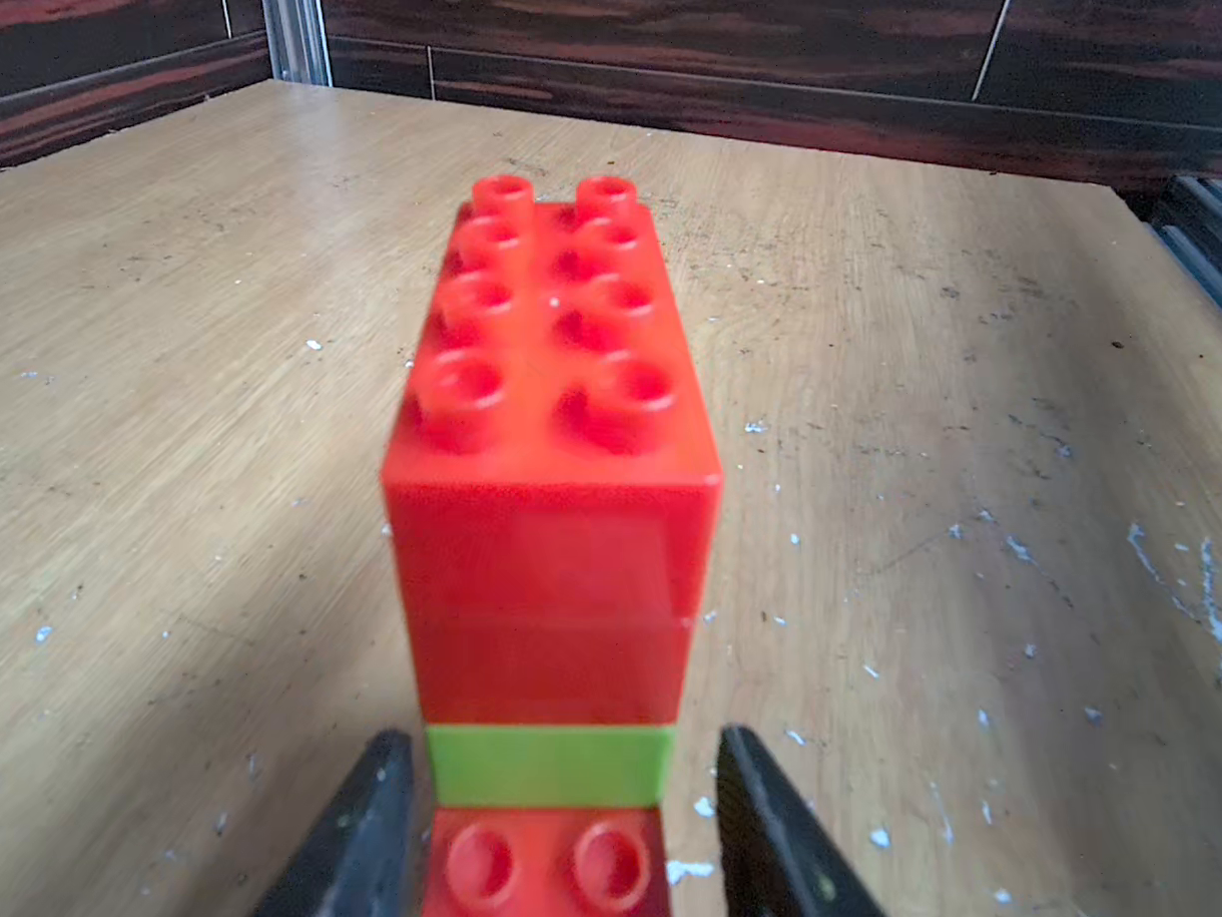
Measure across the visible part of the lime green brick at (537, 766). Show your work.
Physical span ≈ 2.9 cm
Edge pixels: (431, 766), (668, 768)
Span in the image = √((668 - 431)² + (768 - 766)²) = 237 px
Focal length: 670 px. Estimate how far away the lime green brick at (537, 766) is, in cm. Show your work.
Depth = focal length · physical span / span in the image = 670 · 2.9 / 237 = 8.2 cm
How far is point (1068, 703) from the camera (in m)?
0.170
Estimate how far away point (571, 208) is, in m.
0.099
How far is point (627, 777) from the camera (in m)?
0.084
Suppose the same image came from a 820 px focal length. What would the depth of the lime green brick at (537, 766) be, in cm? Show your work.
Depth = focal length · physical span / span in the image = 820 · 2.9 / 237 = 10.0 cm
